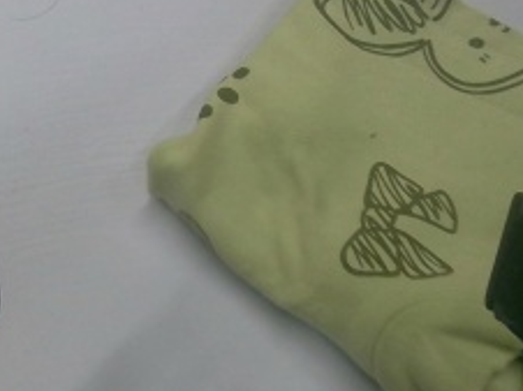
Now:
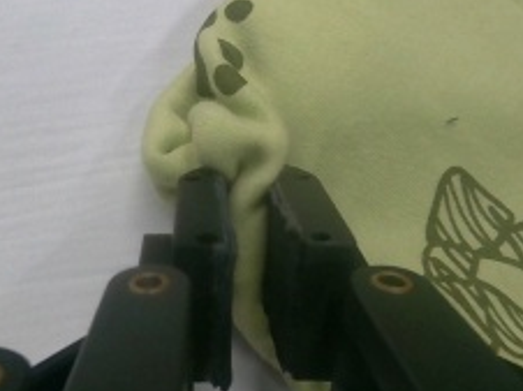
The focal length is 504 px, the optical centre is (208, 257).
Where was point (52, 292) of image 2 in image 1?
[130, 232]
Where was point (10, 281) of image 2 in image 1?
[106, 223]
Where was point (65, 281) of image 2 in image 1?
[139, 226]
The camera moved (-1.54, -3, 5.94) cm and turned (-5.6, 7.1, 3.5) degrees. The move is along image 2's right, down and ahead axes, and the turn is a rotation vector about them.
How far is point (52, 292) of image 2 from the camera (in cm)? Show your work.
Same point in image 1: (130, 232)
Lens distortion: small
Without the rotation = (130, 232) rotated by (5.6, -7.1, -3.5) degrees = (60, 188)
Parallax in y = 188 - 292 = -104 px
Pixels from centre = 188 - 257 = -69 px
Depth = (focal length · move down - pixels from centre · move ahead) / parallax = (504 · (-3) - (-69) · 5.94) / (-104) = (-1512 - (-409.86)) / (-104) = -1102.14 / (-104) = 10.6 cm
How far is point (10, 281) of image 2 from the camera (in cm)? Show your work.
Same point in image 1: (106, 223)
Lens distortion: small
Without the rotation = (106, 223) rotated by (5.6, -7.1, -3.5) degrees = (34, 180)
Parallax in y = 180 - 281 = -101 px
Pixels from centre = 180 - 257 = -77 px
Depth = (focal length · move down - pixels from centre · move ahead) / parallax = (504 · (-3) - (-77) · 5.94) / (-101) = (-1512 - (-457.38)) / (-101) = -1054.62 / (-101) = 10.4 cm
